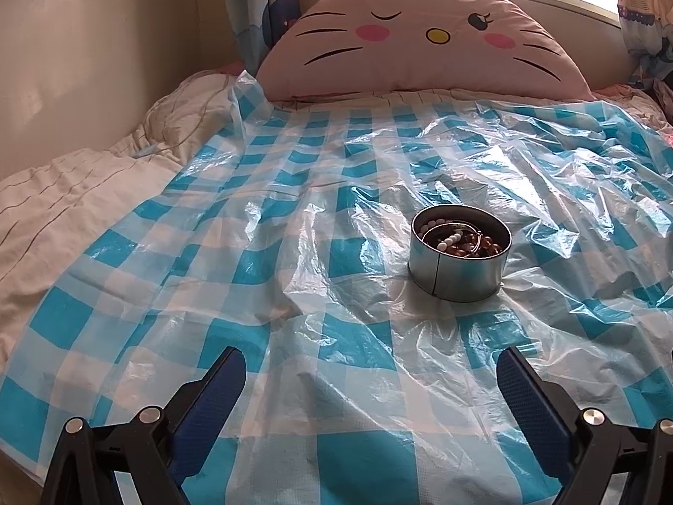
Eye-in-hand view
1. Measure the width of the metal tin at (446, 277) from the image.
8.8 centimetres
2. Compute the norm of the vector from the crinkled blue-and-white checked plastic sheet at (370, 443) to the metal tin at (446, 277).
16.0 centimetres
